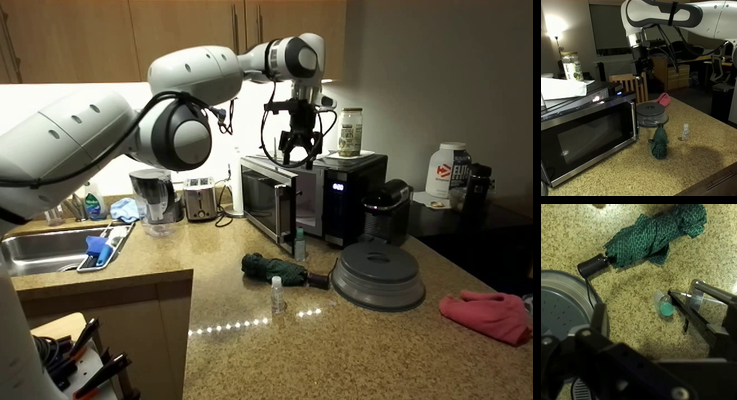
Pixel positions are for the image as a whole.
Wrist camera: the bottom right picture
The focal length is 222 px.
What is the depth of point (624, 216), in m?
0.475
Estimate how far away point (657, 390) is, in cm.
7.1
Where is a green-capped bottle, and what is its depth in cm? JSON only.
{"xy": [666, 308], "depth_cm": 38.6}
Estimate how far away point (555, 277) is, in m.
0.472
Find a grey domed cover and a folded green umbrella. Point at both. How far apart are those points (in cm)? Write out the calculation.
Grey domed cover: pixel (542, 315), depth ≈ 42.7 cm
Folded green umbrella: pixel (655, 236), depth ≈ 42.3 cm
Offset in the image plane ≈ 26.3 cm
Depth offset = 42.7 − 42.3 = 0.4 cm
Straight-line distance = √(offset in the image plane² + depth offset²) = √(26.3² + 0.4²) = 26.3 cm
